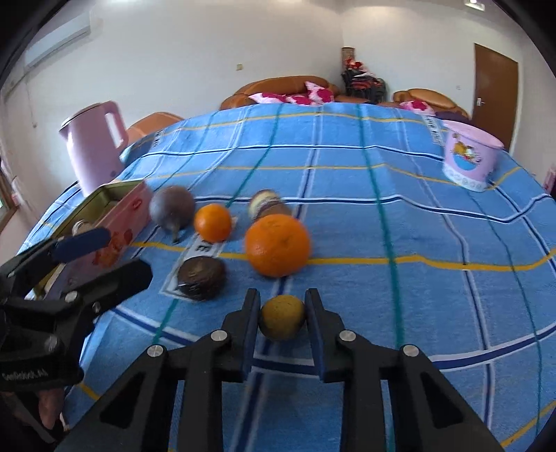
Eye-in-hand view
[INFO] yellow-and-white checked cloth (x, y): no yellow-and-white checked cloth visible
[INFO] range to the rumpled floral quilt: not in the image
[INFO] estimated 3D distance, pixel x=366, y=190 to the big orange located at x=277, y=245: 135 mm
